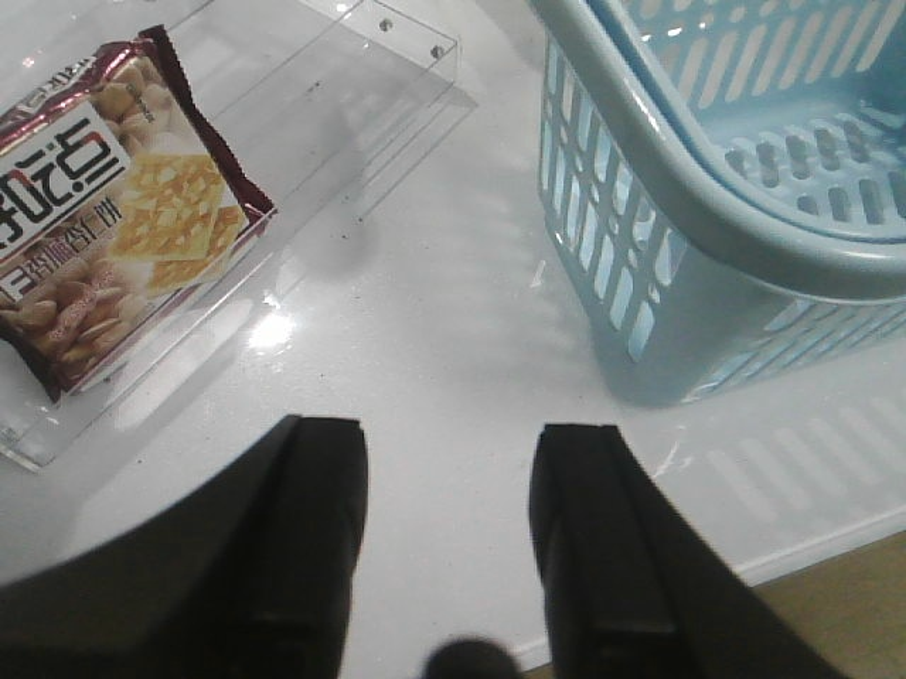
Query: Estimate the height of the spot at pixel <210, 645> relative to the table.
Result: 25.6 centimeters
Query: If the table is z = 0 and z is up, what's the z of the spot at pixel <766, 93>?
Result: 2.2 centimeters
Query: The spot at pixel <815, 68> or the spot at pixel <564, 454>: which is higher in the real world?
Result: The spot at pixel <564, 454>
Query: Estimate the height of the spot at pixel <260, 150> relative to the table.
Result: 0.0 centimeters
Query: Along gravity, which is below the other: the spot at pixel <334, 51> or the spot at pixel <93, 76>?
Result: The spot at pixel <334, 51>
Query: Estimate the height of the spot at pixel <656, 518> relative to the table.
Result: 24.6 centimeters
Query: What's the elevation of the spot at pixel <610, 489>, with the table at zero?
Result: 24.1 centimeters
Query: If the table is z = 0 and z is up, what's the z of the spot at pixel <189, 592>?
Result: 26.3 centimeters
